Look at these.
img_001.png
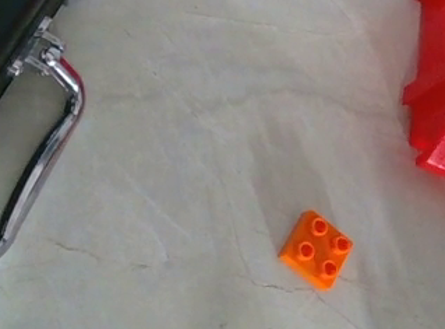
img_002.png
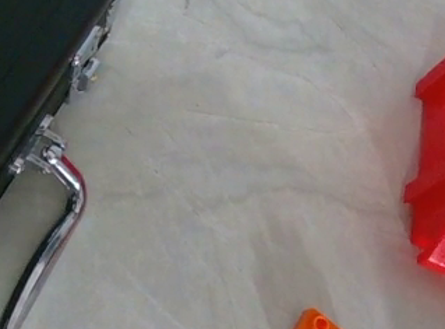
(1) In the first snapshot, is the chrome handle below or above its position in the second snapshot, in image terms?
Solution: Above.
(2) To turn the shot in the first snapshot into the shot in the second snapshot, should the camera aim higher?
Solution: Yes.
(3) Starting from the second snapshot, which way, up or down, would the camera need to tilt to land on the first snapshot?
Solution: Down.
